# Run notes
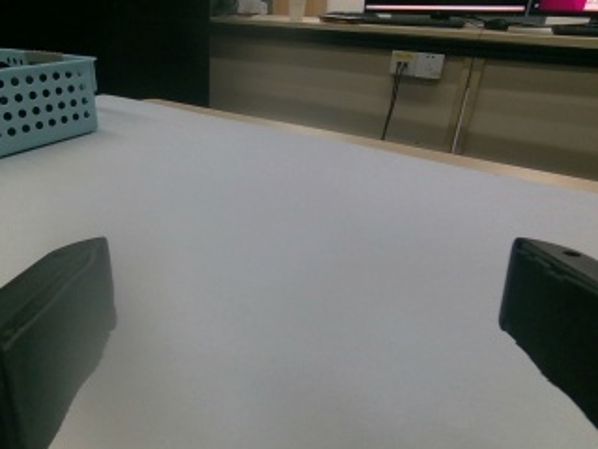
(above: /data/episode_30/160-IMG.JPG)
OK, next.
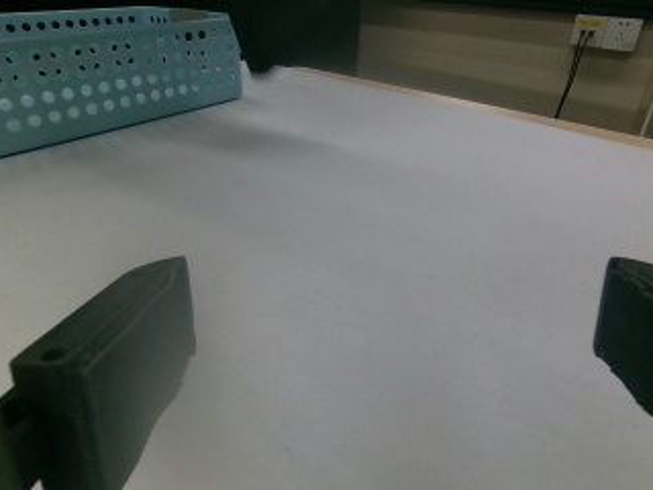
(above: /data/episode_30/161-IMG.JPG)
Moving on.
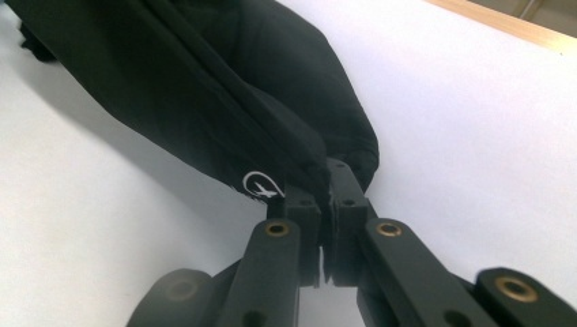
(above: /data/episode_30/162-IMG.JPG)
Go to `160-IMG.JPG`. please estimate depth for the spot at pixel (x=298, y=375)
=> About 19 centimetres
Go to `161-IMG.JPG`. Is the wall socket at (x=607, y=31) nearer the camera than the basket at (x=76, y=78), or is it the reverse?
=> The basket
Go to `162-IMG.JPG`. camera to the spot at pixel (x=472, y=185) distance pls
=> About 18 centimetres
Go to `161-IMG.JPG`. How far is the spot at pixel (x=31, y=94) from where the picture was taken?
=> About 36 centimetres
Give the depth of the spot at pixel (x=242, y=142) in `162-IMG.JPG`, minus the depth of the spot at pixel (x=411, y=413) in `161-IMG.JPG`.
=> -5 centimetres
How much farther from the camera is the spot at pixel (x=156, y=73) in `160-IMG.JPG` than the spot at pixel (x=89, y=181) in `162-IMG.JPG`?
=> 94 centimetres
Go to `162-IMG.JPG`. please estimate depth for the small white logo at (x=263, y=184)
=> About 12 centimetres
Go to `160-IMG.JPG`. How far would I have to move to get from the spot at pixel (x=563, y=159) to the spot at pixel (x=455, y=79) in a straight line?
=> About 43 centimetres
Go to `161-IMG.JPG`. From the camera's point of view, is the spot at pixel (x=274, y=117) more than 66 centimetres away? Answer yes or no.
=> No
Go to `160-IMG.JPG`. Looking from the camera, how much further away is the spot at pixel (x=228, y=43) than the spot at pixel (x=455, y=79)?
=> About 27 centimetres
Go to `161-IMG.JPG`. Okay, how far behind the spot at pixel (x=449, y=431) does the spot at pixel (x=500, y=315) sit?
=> About 5 centimetres
